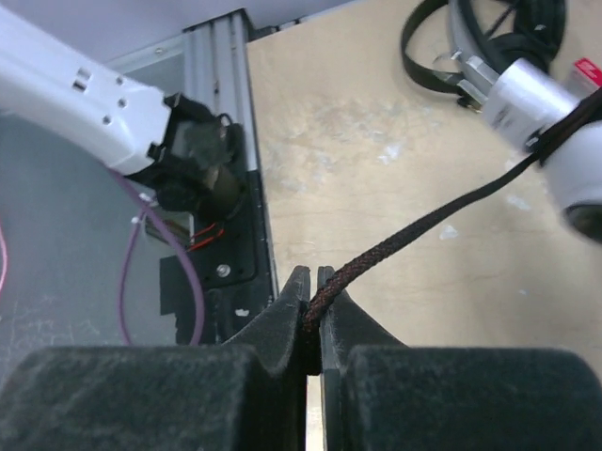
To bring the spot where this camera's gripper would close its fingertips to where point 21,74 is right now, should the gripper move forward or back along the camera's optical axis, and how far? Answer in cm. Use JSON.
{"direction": "forward", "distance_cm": 11.5}

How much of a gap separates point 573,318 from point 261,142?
373 millimetres

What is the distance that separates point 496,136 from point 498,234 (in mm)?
106

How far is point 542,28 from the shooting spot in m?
0.37

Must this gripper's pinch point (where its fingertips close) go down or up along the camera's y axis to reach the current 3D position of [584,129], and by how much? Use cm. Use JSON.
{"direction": "up", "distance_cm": 6.0}

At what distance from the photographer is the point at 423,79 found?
0.43m

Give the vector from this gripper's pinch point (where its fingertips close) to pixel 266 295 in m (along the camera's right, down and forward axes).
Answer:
(-0.040, 0.055, 0.276)

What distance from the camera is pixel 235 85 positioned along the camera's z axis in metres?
0.54

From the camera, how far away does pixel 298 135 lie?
48.7 cm

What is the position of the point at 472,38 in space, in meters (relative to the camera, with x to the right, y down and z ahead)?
(0.085, -0.092, 0.198)

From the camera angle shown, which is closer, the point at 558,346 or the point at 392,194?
the point at 558,346

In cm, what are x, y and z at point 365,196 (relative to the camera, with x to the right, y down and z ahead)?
(6.9, -3.0, 43.3)

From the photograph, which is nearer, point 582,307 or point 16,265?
point 582,307

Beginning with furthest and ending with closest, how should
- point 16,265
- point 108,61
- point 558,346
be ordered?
point 108,61 > point 16,265 > point 558,346

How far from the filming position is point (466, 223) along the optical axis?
0.39 m

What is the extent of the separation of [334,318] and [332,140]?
39.6 centimetres

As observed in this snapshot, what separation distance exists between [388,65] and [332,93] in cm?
7.3

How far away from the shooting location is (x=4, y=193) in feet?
1.97

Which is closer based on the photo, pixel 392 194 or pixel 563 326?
pixel 563 326

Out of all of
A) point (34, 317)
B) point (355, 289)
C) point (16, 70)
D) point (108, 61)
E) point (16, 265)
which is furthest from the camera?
point (108, 61)

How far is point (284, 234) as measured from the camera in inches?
17.63

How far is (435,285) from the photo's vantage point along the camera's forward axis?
37.9 cm

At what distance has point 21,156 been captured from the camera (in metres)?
0.62

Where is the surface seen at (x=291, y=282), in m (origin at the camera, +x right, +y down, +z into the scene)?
(-0.003, 0.017, 0.125)

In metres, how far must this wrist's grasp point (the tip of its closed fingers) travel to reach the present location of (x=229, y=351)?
0.12

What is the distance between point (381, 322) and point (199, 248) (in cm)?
21.5

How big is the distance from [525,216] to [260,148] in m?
0.30
